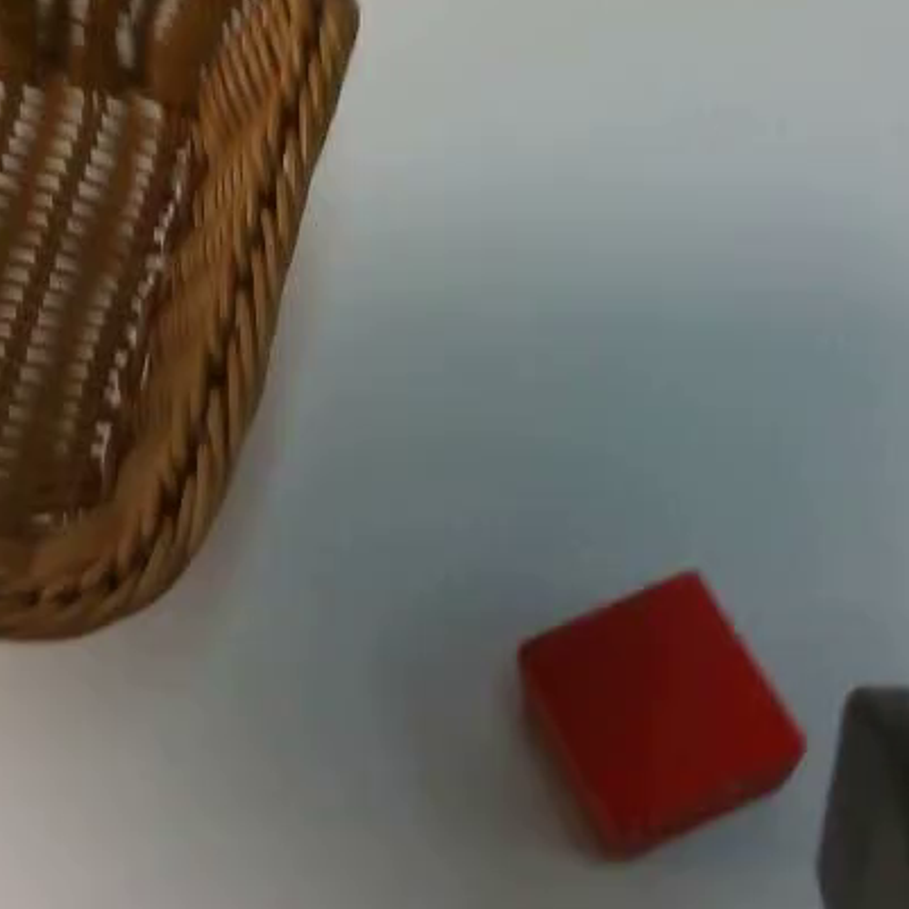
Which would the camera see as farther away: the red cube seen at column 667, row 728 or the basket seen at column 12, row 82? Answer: That's the basket.
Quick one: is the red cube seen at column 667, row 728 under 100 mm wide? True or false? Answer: True
